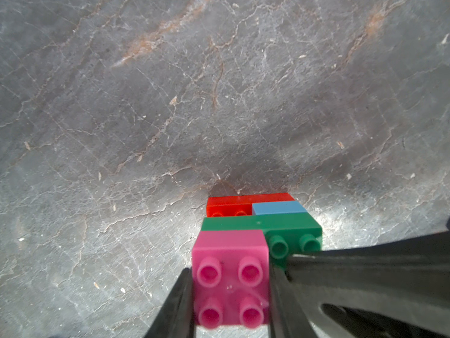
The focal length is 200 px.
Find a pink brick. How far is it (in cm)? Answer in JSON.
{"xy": [229, 254], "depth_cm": 8.2}
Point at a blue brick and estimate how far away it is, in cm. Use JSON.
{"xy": [282, 206], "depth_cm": 12.9}
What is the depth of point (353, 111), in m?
0.152
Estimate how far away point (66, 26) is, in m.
0.135
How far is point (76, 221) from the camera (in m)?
0.157
